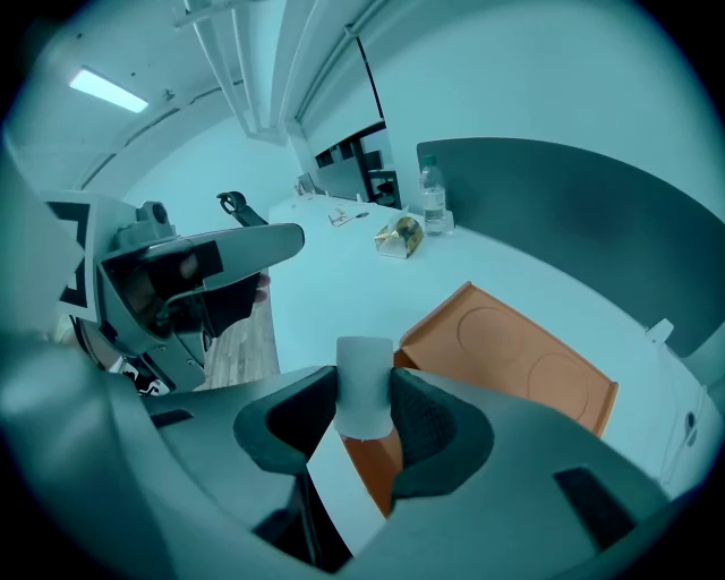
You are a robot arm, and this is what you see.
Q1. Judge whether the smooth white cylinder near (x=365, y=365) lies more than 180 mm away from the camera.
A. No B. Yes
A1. A. No

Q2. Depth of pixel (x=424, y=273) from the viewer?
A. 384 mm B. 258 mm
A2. A. 384 mm

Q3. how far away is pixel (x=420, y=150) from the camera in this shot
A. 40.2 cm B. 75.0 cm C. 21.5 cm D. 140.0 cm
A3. A. 40.2 cm

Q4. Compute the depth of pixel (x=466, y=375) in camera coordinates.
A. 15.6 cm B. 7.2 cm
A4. A. 15.6 cm

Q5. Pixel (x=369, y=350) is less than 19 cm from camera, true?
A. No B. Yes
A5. B. Yes

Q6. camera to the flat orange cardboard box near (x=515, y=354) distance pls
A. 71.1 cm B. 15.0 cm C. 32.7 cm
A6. B. 15.0 cm

